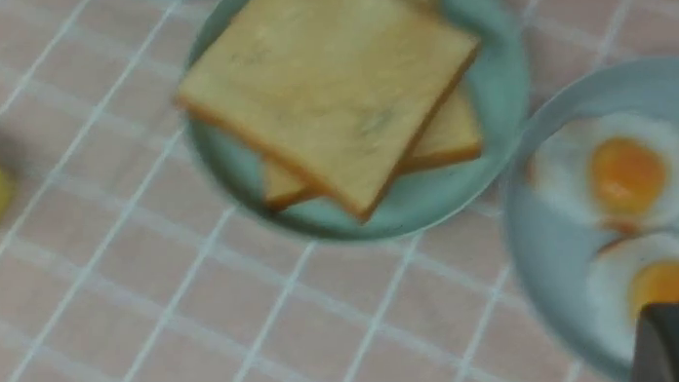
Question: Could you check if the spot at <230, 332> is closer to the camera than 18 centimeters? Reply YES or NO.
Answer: NO

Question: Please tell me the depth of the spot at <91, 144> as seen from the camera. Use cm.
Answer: approx. 48.5 centimeters

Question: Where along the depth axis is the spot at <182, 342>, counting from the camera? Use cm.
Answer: approx. 43.9 centimeters

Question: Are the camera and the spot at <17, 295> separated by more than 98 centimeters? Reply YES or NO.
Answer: NO

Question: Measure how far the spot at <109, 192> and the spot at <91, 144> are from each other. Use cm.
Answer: approx. 3.2 centimeters

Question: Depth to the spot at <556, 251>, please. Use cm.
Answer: approx. 44.4 centimeters

